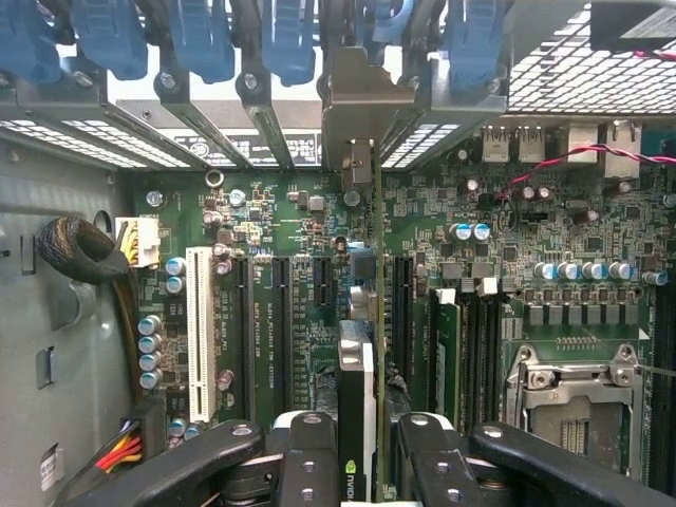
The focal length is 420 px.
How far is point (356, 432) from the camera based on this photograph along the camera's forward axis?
0.121m

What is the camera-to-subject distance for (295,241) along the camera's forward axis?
21.3cm

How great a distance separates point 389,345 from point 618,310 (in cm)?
12.0

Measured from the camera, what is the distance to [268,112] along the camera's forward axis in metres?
0.113

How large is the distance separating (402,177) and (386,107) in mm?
109

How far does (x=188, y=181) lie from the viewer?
21.0 cm

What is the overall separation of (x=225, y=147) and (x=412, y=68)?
0.278ft

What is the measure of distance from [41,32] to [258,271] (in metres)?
0.137

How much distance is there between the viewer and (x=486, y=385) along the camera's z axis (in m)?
0.219

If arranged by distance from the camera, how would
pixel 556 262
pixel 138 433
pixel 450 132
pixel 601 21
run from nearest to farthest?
pixel 601 21 → pixel 450 132 → pixel 138 433 → pixel 556 262

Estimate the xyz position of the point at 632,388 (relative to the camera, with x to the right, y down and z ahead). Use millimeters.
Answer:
(159, 70, 222)

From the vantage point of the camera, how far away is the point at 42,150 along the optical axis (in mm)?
146

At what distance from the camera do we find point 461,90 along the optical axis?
105mm

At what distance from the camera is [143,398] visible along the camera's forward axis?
0.210m

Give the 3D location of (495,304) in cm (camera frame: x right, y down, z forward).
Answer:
(8.2, 2.4, 21.5)

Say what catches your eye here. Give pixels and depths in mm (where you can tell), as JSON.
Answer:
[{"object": "gpu", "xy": [364, 350]}, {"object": "motherboard", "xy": [296, 285], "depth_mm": 215}]

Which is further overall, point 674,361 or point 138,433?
point 674,361

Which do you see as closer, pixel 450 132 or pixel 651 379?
pixel 450 132
